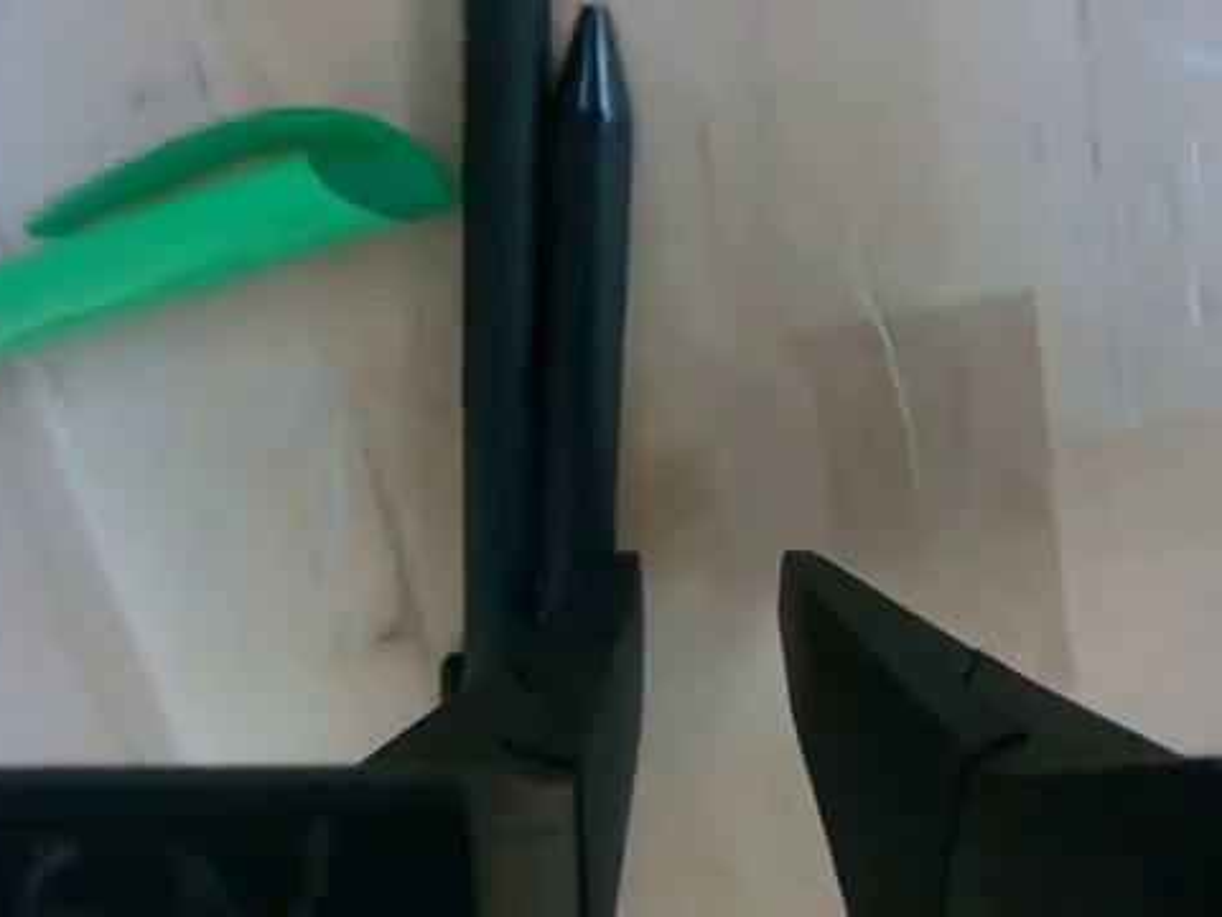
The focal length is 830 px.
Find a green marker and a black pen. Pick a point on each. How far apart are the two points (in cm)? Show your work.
Green marker: at (334, 179), depth ≈ 10.3 cm
Black pen: at (589, 118), depth ≈ 10.1 cm
Gap in the image plane ≈ 3.3 cm
Depth gap = 10.3 - 10.1 = 0.2 cm
Total distance = sqrt(gap in the image plane^2 + depth gap^2) = sqrt(3.3^2 + 0.2^2) = 3.3 cm
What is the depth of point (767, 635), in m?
0.130
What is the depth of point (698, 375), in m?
0.118
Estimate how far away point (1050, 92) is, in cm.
10.4
